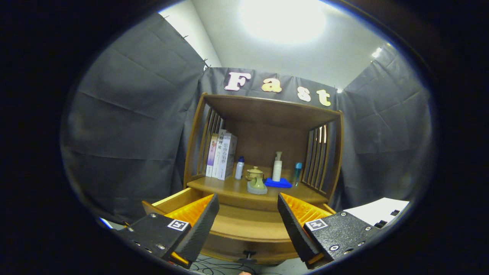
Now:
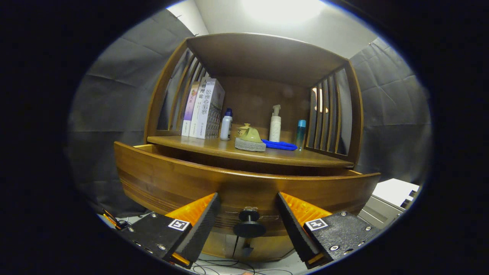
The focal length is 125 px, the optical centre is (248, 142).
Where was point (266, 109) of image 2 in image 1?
[271, 152]
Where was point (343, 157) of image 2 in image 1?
[323, 194]
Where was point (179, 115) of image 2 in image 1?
[204, 162]
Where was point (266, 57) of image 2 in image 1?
[271, 114]
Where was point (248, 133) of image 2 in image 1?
[256, 183]
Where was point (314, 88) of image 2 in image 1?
[311, 132]
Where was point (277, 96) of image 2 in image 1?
[280, 140]
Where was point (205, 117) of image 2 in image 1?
[224, 165]
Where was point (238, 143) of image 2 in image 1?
[249, 189]
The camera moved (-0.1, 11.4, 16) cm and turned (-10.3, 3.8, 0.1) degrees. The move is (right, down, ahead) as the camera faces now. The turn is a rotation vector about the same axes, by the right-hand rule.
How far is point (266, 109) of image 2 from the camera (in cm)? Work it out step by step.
Match in image 1: (271, 152)
Lens distortion: too large to triangulate
Depth by eye ≈ 56.8 cm
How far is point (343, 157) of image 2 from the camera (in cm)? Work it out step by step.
Match in image 1: (323, 194)
Lens distortion: too large to triangulate
Depth by eye ≈ 28.0 cm
